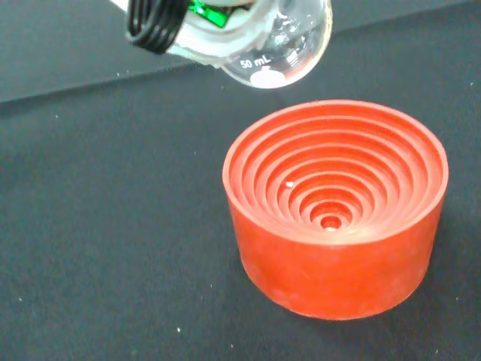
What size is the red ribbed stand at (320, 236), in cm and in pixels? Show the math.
Physical span ≈ 10.4 cm
Edges: (302, 313), (353, 100)
Apparent span = √((353 - 302)² + (313 - 100)²) = 219 px
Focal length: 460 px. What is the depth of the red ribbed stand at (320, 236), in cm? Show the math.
Distance from the camera = focal length × physical span / apparent span = 460 × 10.4 / 219 = 21.8 cm
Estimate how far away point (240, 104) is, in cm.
33.3
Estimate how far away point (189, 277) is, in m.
0.226
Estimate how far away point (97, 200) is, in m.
0.277
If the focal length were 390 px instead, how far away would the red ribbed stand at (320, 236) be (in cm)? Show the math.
Distance from the camera = focal length × physical span / apparent span = 390 × 10.4 / 219 = 18.5 cm
